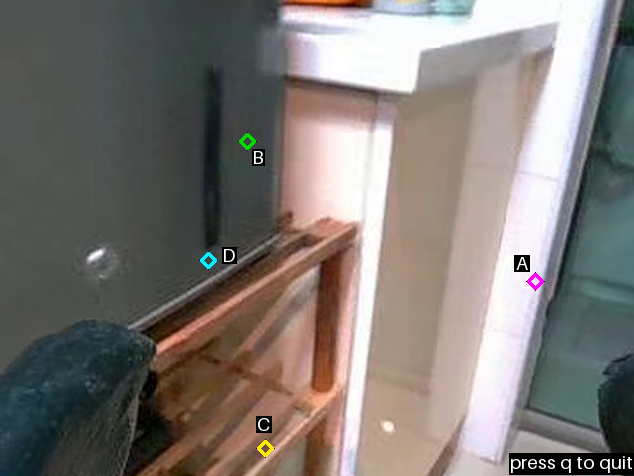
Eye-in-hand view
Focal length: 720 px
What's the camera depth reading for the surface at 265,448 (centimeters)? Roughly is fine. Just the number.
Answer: 70
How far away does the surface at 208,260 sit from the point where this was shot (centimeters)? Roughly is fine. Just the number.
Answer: 52
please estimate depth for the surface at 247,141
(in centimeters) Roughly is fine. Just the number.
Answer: 54
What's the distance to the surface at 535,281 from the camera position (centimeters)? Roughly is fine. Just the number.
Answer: 117
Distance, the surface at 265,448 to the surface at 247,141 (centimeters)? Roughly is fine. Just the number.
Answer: 32
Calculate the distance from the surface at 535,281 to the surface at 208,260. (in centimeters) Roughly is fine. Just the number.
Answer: 78
